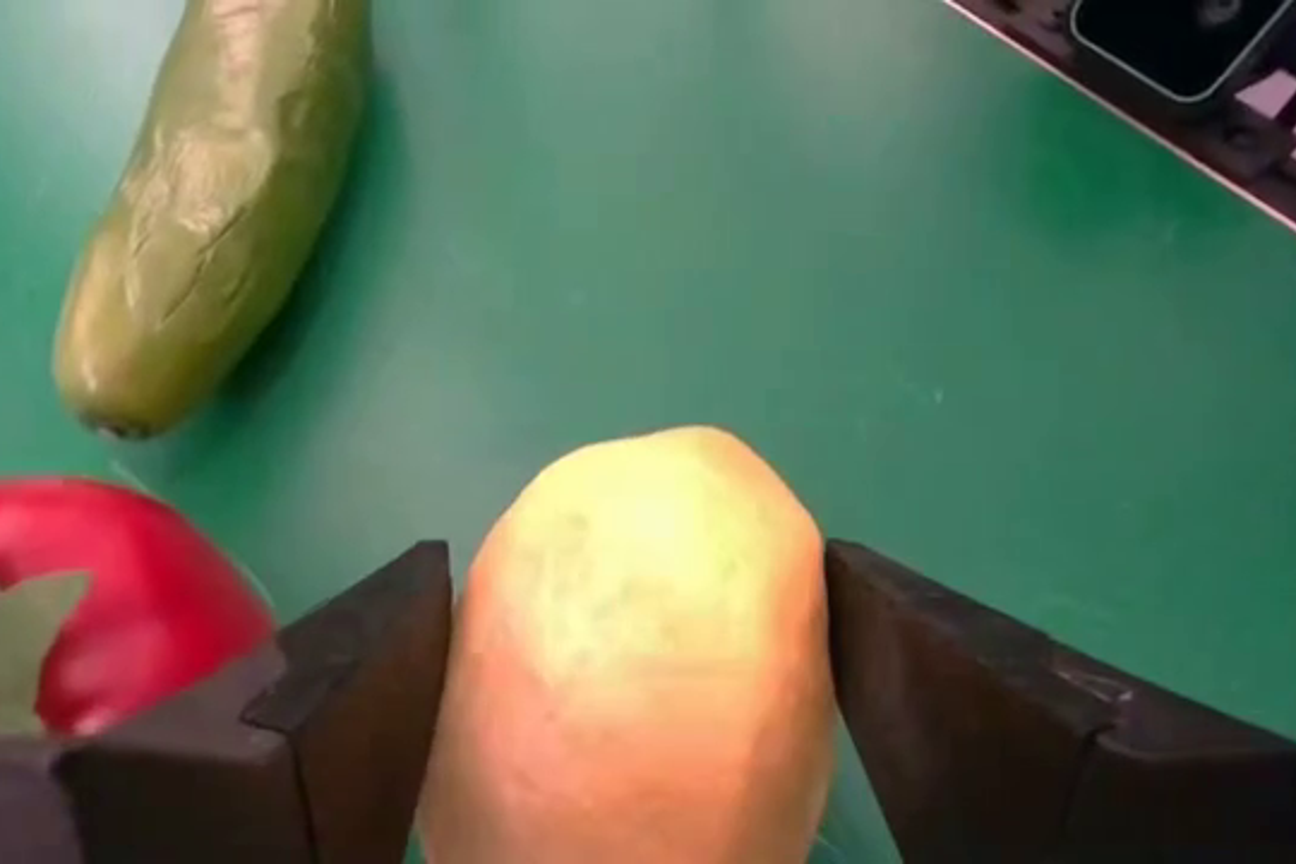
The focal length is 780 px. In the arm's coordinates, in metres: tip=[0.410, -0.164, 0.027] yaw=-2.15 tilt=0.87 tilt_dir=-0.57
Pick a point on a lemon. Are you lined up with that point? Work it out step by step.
Lemon: pixel (637, 637)
Where the gripper would land, going straight down: (638, 575)
Gap right in the image ~ -0.002 m
Gap up in the image ~ -0.013 m
Image right, in the arm's axes = (cos(yaw), sin(yaw)) = (cos(-2.15), sin(-2.15)) = (-0.547, -0.837)
Image up, in the arm's axes = (-sin(yaw), cos(yaw)) = (0.837, -0.547)
Move = gap right * image right + gap up * image up = -0.002 * (-0.547, -0.837) + (-0.013) * (0.837, -0.547) = (-0.010, 0.009) m
New position = tip + move = (0.410, -0.164) + (-0.010, 0.009) = (0.400, -0.155) m
Distance to move = sqrt((-0.010)**2 + 0.009**2) = 0.013 m
Lined up (within 0.02 m)? 0.013 < 0.02, so yes
